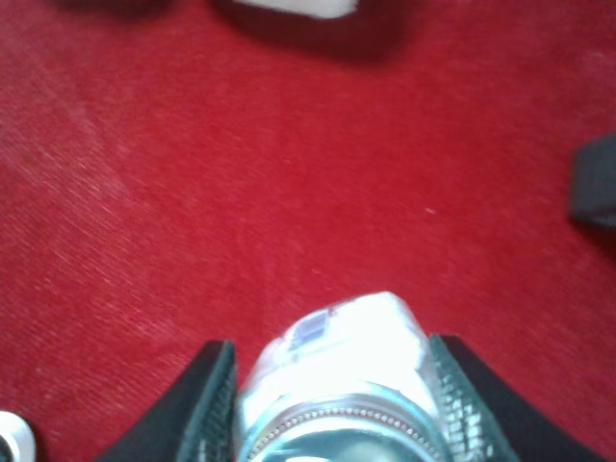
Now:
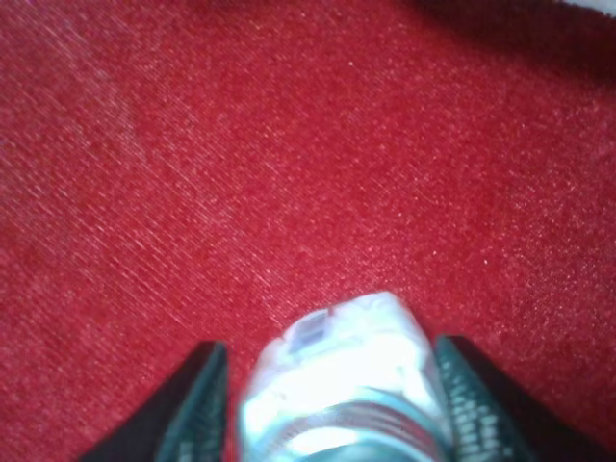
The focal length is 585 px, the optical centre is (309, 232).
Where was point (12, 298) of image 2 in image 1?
[2, 207]
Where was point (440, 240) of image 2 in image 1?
[264, 154]
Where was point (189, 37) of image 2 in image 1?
[110, 46]
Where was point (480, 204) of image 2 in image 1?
[286, 132]
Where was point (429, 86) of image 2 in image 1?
[251, 67]
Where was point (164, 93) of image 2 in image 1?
[95, 79]
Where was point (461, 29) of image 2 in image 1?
[266, 36]
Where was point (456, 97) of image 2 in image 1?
[266, 73]
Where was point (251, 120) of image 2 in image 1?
[148, 91]
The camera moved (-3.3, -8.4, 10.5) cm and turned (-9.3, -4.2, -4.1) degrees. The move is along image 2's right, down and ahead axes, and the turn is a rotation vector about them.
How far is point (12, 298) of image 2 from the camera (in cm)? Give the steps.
In image 1: (2, 207)
Lens distortion: small
Without the rotation = (2, 207) rotated by (9.3, 4.2, 4.1) degrees = (54, 93)
Disparity in y = 93 - 298 = -205 px
Pixels from centre = 93 - 232 = -139 px
Depth = (focal length * move down - pixels from centre * move ahead) / disparity = (585 * (-8.4) - (-139) * 10.5) / (-205) = (-4914 - (-1459.5)) / (-205) = -3454.5 / (-205) = 16.9 cm
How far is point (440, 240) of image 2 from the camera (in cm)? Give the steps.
In image 1: (264, 154)
Lens distortion: small
Without the rotation = (264, 154) rotated by (9.3, 4.2, 4.1) degrees = (316, 53)
Disparity in y = 53 - 240 = -187 px
Pixels from centre = 53 - 232 = -179 px
Depth = (focal length * move down - pixels from centre * move ahead) / disparity = (585 * (-8.4) - (-179) * 10.5) / (-187) = (-4914 - (-1879.5)) / (-187) = -3034.5 / (-187) = 16.2 cm
